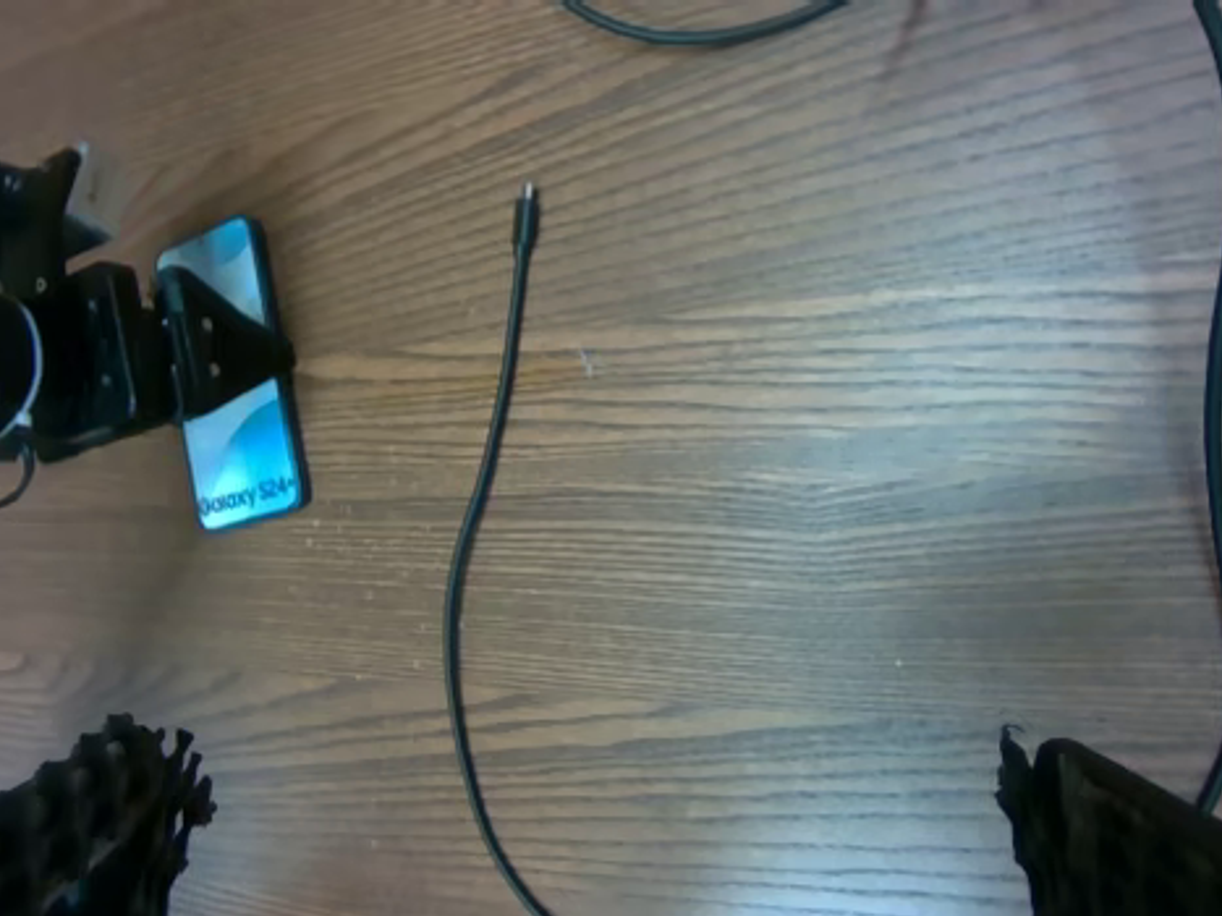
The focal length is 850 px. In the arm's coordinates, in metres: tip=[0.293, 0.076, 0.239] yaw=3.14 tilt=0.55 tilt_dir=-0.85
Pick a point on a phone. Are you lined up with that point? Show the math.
Phone: at (247, 461)
Spot straight below the gripper: (865, 545)
Error right in the picture ≈ -0.309 m
Error up in the picture ≈ 0.029 m
Picture right, in the arm's axes = (cos(yaw), sin(yaw)) = (cos(3.14), sin(3.14)) = (-1.000, 0.002)
Picture up, in the arm's axes = (-sin(yaw), cos(yaw)) = (-0.002, -1.000)
Move = error right × picture right + error up × picture up = -0.309 × (-1.000, 0.002) + 0.029 × (-0.002, -1.000) = (0.309, -0.030) m
New position = tip + move = (0.293, 0.076) + (0.309, -0.030) = (0.602, 0.046) m
Distance to move = √(0.309² + (-0.030)²) = 0.310 m
Lined up (within 0.02 m)? 0.310 ≥ 0.02, so no
